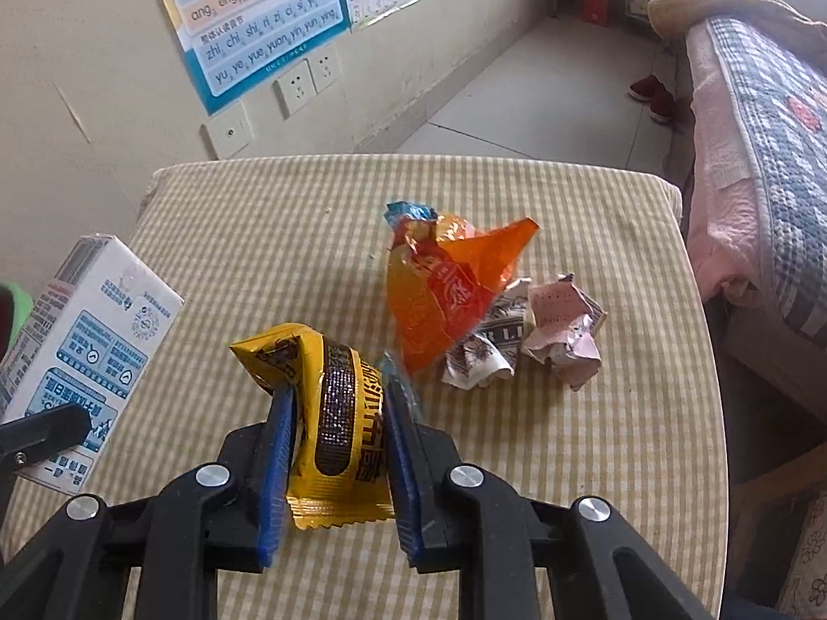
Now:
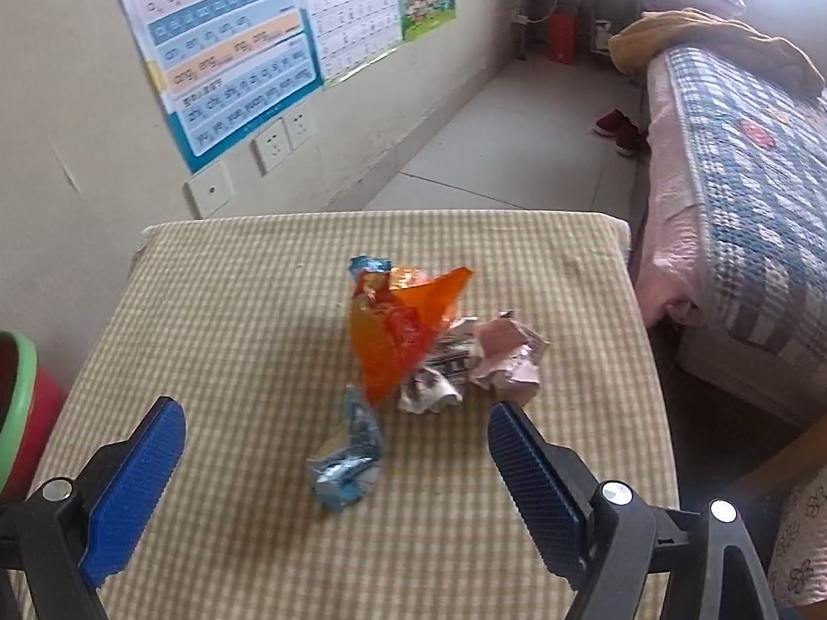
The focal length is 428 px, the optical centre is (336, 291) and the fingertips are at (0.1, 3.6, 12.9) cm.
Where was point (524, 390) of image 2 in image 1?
[584, 367]
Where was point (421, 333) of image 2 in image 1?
[475, 294]
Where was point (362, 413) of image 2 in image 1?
[400, 385]
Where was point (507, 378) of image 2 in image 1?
[567, 353]
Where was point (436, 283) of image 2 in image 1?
[493, 236]
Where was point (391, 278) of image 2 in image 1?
[437, 227]
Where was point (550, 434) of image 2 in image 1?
[603, 419]
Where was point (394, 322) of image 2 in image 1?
[441, 279]
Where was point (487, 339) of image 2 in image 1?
[541, 305]
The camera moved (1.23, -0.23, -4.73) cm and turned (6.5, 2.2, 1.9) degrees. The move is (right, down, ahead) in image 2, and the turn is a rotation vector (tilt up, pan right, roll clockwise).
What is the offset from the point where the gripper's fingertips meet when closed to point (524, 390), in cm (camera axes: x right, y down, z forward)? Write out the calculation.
Same point in image 1: (584, 367)
Lens distortion: too large to triangulate
Depth by eye ≈ 26.9 cm
Right of the camera ≈ 13.0 cm
Down from the camera ≈ 6.8 cm
From the fingertips = (right, down, depth) − fingertips = (13.0, 6.8, 26.9) − (0.1, 3.6, 12.9) = (12.9, 3.2, 14.0) cm
Between the fingers? no
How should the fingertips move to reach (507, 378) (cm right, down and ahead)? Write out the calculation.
Same point in image 1: (567, 353)
Lens distortion: too large to triangulate
Depth by eye ≈ 26.9 cm
Right of the camera ≈ 11.6 cm
Down from the camera ≈ 5.9 cm
From the fingertips = (right, down, depth) − fingertips = (11.6, 5.9, 26.9) − (0.1, 3.6, 12.9) = (11.5, 2.3, 14.0) cm
Between the fingers? no
